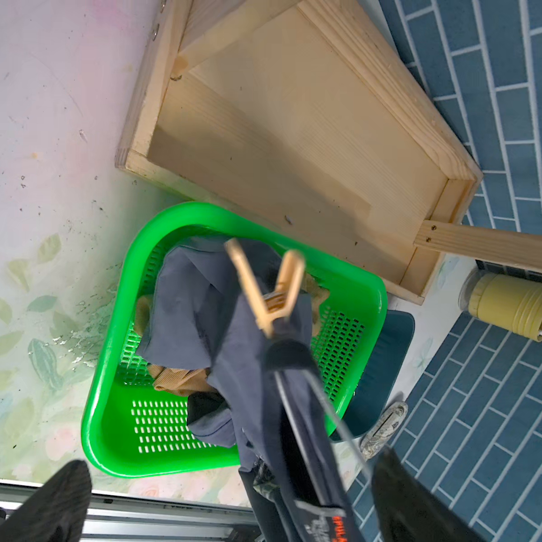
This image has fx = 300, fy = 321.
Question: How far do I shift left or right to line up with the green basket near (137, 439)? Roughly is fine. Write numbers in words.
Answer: left: four inches

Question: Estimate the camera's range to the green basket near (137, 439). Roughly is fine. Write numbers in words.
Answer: thirteen inches

